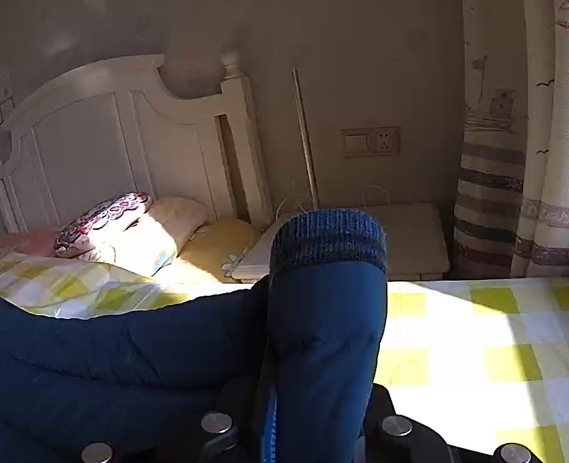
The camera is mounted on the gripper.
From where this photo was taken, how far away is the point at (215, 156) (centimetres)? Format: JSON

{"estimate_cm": 124.3}

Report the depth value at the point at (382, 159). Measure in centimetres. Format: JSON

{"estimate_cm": 113.5}

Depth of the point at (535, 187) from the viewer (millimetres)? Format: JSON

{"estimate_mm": 427}

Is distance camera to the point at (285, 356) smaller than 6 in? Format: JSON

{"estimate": true}

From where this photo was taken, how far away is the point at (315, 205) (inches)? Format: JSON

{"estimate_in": 46.0}

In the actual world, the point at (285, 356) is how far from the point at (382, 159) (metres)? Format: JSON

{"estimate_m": 1.109}

